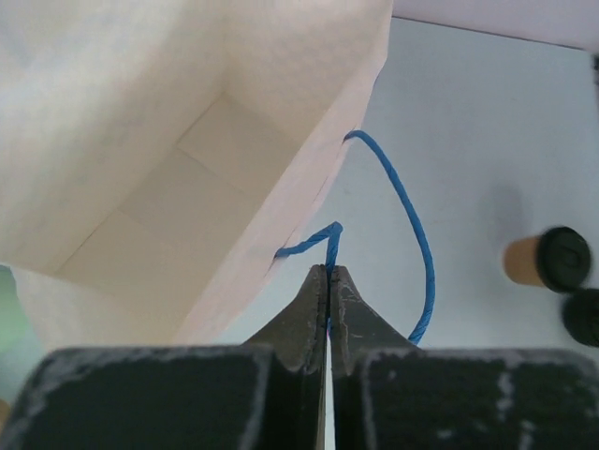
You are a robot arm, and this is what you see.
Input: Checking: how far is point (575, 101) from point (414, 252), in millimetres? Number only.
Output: 428
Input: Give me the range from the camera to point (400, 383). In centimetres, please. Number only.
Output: 3.2
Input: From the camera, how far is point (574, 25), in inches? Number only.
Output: 24.3
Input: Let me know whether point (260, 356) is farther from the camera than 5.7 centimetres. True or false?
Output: False
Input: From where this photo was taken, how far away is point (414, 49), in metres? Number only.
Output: 0.590
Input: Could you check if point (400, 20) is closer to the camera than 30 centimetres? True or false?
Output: False
